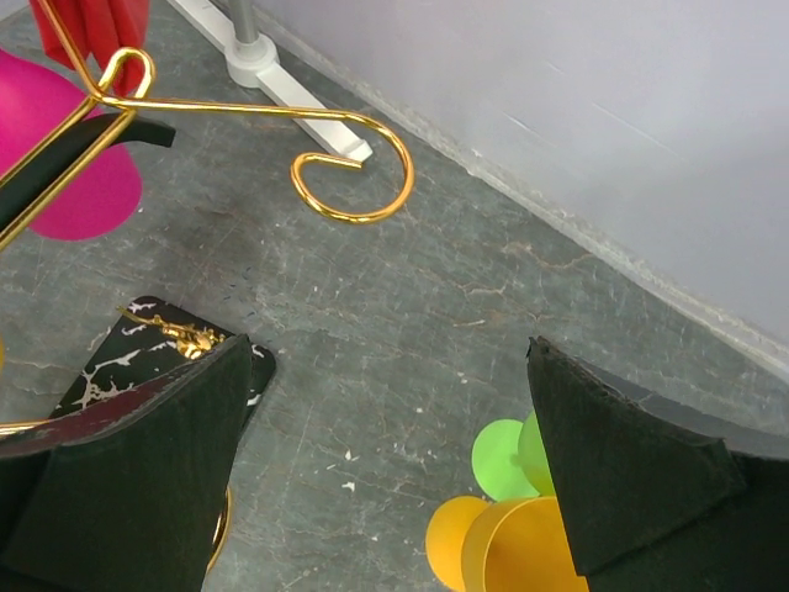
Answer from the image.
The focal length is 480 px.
[request] If I wanted my jaws lined up with the red cloth near 102,27, how far would I slide sideways?
[reply] left by 6.9 inches
[request] Tell me how far into the scene the red cloth near 102,27 sits, measured from the camera.
[reply] about 11.5 inches
